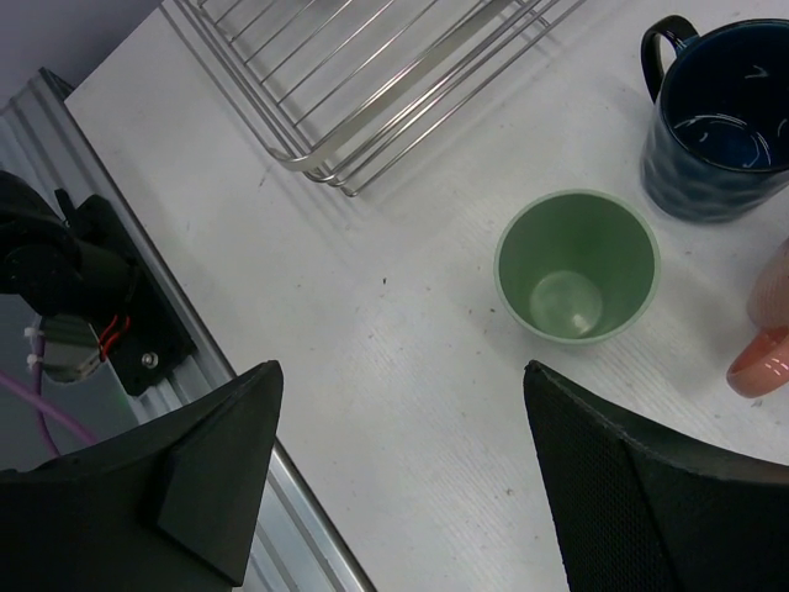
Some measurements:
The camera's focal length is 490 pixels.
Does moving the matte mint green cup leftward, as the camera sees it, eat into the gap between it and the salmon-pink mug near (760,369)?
No
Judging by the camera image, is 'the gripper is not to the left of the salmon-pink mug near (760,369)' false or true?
False
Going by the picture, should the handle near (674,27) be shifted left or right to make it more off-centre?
Right
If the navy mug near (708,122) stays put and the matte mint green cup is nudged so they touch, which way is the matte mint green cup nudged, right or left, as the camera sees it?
Right
